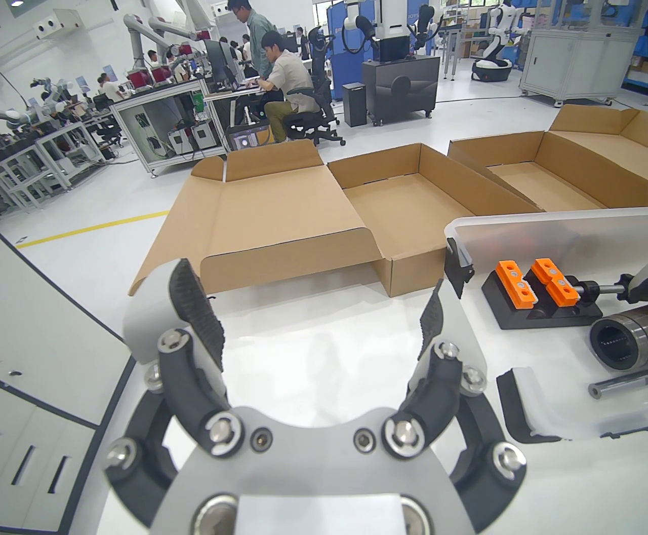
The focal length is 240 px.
(1) Find the distance between the point at (x=393, y=129) and the camera.
Options: 1.65 m | 9.59 m | 2.97 m | 5.34 m
Solution: 2.97 m
(2) What distance separates the point at (x=505, y=26) from the camera?
Options: 7.04 m | 23.99 m | 3.81 m | 12.99 m
Solution: 3.81 m
(3) From this vantage point, how far off is the point at (x=176, y=105)?
Options: 5.21 m | 9.31 m | 1.63 m | 2.91 m
Solution: 2.91 m
(4) Which sits closer to the camera, the point at (x=364, y=281) or the point at (x=408, y=345), in this frame?
Options: the point at (x=364, y=281) | the point at (x=408, y=345)
Solution: the point at (x=408, y=345)
(5) What depth does the camera see the point at (x=214, y=136) at?
Options: 5.24 m | 2.87 m | 9.57 m | 17.49 m
Solution: 2.87 m
(6) What's the distance from my viewpoint to the point at (x=530, y=481)?
Options: 0.10 m | 0.17 m
Solution: 0.17 m
(7) I need the actual distance from the point at (x=176, y=105) to the point at (x=530, y=481), not the on-screen one.
Options: 1.60 m | 2.53 m | 4.00 m | 6.31 m
Solution: 4.00 m
(8) What is the true 3D distance from the point at (x=214, y=136) to the point at (x=364, y=281)?
Options: 3.26 m | 1.81 m | 1.01 m | 5.86 m
Solution: 3.26 m
